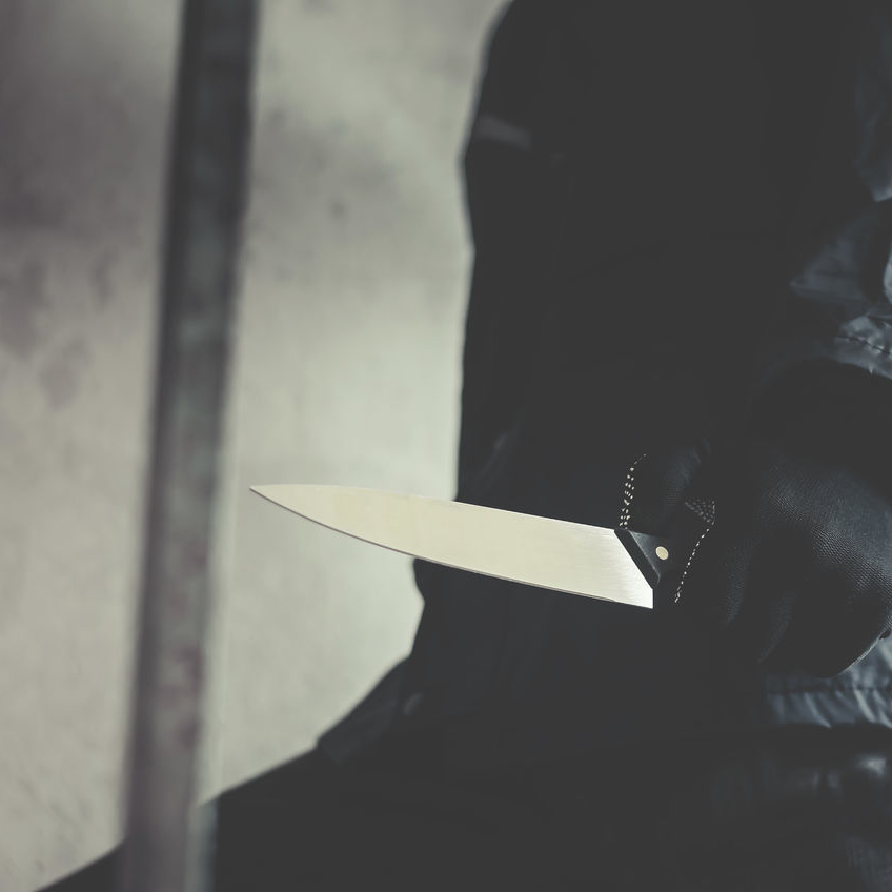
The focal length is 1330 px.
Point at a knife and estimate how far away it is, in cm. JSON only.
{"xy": [508, 541], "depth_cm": 59.9}
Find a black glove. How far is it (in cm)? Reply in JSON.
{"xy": [781, 548], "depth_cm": 61.0}
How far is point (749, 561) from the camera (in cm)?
60.9
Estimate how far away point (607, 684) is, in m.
0.71
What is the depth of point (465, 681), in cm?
78.7
